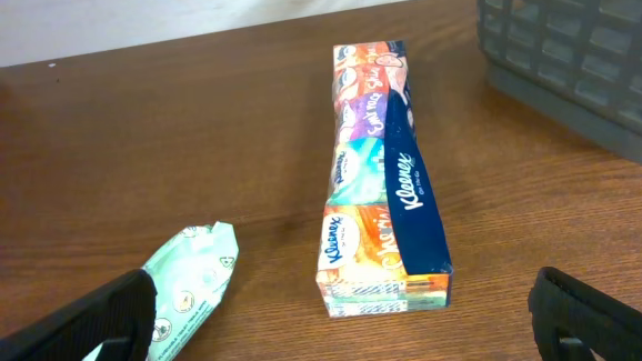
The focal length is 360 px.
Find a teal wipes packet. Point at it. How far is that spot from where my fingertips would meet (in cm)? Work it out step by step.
Where the fingertips would meet: at (352, 289), depth ≈ 9.5 cm
Teal wipes packet: at (189, 267), depth ≈ 22.9 cm
Forward = object depth − fingertip depth = 22.9 − 9.5 = 13.4 cm
Right of the fingertips ≈ -10.6 cm
Down from the fingertips ≈ 3.3 cm
Total distance = √(forward² + right² + down²) = √(13.4² + (-10.6)² + 3.3²) = 17.4 cm
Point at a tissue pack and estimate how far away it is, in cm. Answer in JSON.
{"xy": [383, 273], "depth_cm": 19.4}
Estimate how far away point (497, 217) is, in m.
0.270
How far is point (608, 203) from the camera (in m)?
0.265
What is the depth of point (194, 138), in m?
0.387
